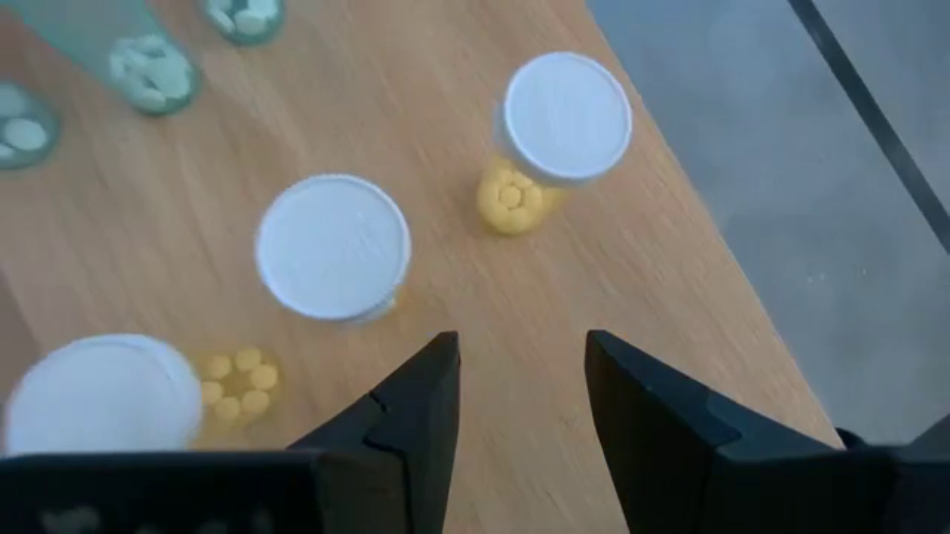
Estimate the true distance between the yellow medicine bottle at column 561, row 134 and the white cap at column 334, row 245.
approx. 4.8 cm
Let's figure out how wide the white cap at column 334, row 245 is.
approx. 2.6 cm
Quick one: depth of the yellow medicine bottle at column 561, row 134?
approx. 9.3 cm
Could you estimate how far the white cap at column 334, row 245 is from the camera?
approx. 8.4 cm
